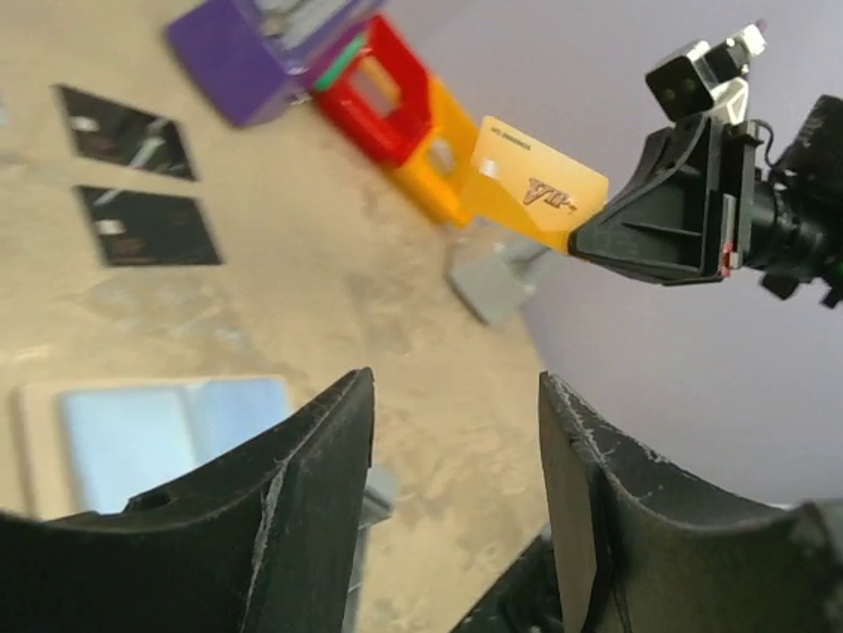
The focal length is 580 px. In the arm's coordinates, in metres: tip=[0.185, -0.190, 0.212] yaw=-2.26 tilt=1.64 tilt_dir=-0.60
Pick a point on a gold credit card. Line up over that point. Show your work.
Gold credit card: at (527, 186)
Spot straight below the gripper: (50, 583)
Error right in the picture ≈ 0.060 m
Error up in the picture ≈ 0.174 m
Picture right, in the arm's axes = (cos(yaw), sin(yaw)) = (cos(-2.26), sin(-2.26)) = (-0.636, -0.772)
Picture up, in the arm's axes = (-sin(yaw), cos(yaw)) = (0.772, -0.636)
Move = error right × picture right + error up × picture up = 0.060 × (-0.636, -0.772) + 0.174 × (0.772, -0.636) = (0.096, -0.157) m
Target = tip + move = (0.185, -0.190) + (0.096, -0.157) = (0.281, -0.347) m
Length of the move = √(0.096² + (-0.157)²) = 0.184 m
Lined up to begin with (within 0.02 m)? 0.184 ≥ 0.02, so no
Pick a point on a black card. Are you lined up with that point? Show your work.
Black card: at (140, 230)
Spot straight below the gripper: (50, 583)
Error right in the picture ≈ -0.048 m (as if seen from straight overhead; perspective puts the point's pixel right of the landing spot)
Error up in the picture ≈ 0.191 m
Picture right, in the arm's axes = (cos(yaw), sin(yaw)) = (cos(-2.26), sin(-2.26)) = (-0.636, -0.772)
Picture up, in the arm's axes = (-sin(yaw), cos(yaw)) = (0.772, -0.636)
Move = error right × picture right + error up × picture up = -0.048 × (-0.636, -0.772) + 0.191 × (0.772, -0.636) = (0.178, -0.084) m
Target = tip + move = (0.185, -0.190) + (0.178, -0.084) = (0.363, -0.274) m
Length of the move = √(0.178² + (-0.084)²) = 0.197 m
Lined up (within 0.02 m)? 0.197 ≥ 0.02, so no
